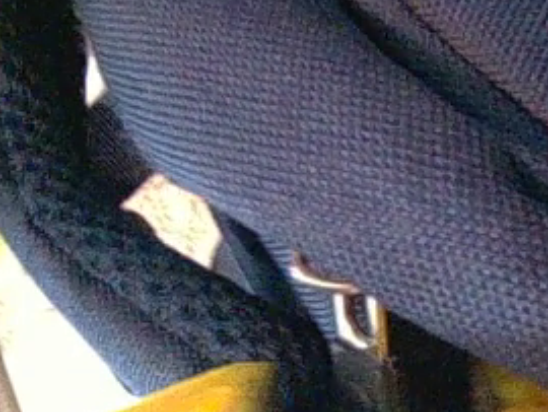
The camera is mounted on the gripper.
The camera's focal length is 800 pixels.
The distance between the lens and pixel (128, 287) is 0.113 m.
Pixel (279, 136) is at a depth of 0.077 m.
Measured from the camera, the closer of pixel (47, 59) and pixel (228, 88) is pixel (228, 88).
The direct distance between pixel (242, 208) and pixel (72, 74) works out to 0.058 m.
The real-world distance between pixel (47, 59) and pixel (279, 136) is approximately 0.062 m.
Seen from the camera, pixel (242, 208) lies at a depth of 0.081 m.
